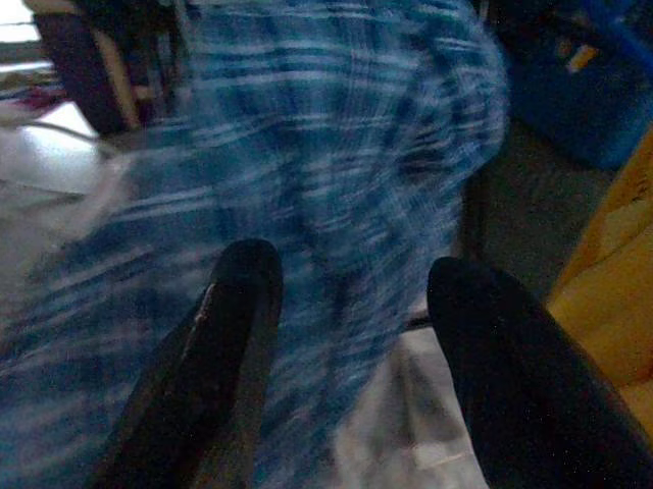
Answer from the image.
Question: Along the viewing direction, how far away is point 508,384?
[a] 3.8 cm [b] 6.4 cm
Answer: b

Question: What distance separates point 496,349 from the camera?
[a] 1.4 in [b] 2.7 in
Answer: b

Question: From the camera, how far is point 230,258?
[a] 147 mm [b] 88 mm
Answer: b

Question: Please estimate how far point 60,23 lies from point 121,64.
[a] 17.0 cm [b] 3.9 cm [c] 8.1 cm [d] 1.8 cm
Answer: a

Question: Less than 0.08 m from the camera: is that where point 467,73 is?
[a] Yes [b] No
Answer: b

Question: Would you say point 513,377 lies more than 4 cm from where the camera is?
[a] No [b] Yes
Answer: b

